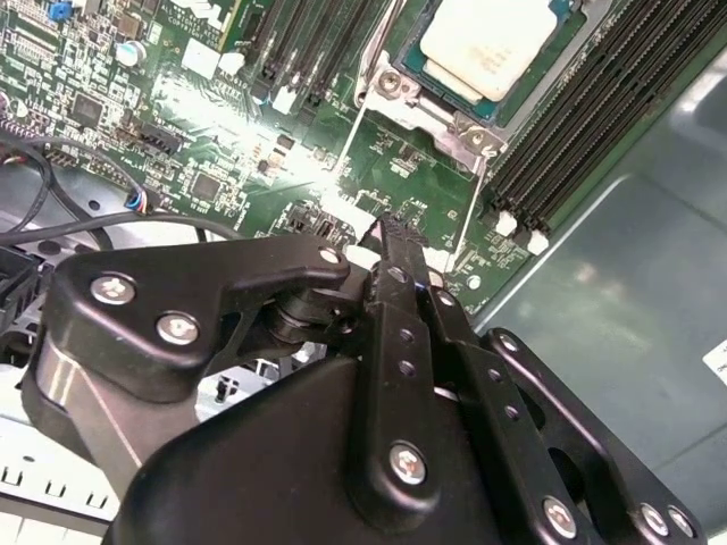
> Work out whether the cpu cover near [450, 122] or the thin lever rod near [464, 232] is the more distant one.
thin lever rod
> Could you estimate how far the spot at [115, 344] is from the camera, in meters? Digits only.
0.06
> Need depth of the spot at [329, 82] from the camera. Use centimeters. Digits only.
19
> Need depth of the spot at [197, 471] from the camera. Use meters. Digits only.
0.05
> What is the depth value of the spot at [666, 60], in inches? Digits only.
7
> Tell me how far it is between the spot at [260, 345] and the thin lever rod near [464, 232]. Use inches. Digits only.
6
